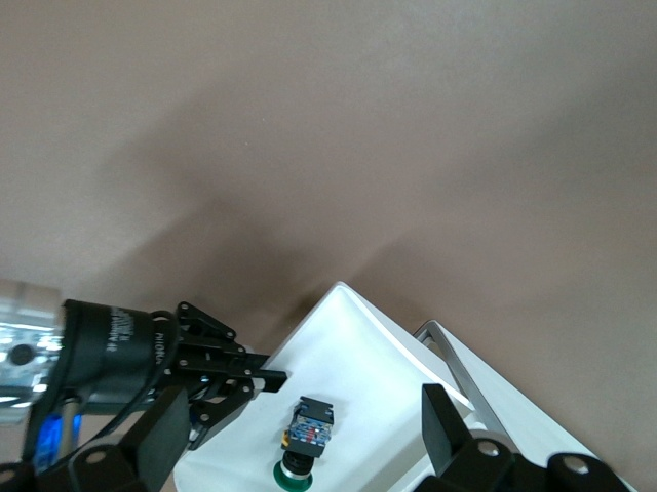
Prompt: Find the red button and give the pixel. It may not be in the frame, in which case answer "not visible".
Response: not visible

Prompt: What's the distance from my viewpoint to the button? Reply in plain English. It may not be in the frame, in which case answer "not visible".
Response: It's 35.6 centimetres away.

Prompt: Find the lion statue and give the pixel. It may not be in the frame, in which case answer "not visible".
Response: not visible

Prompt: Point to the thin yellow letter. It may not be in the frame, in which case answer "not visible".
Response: not visible

